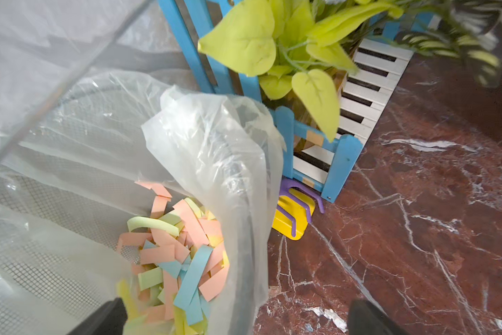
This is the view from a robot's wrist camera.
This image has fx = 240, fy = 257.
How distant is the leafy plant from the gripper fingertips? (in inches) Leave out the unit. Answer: 7
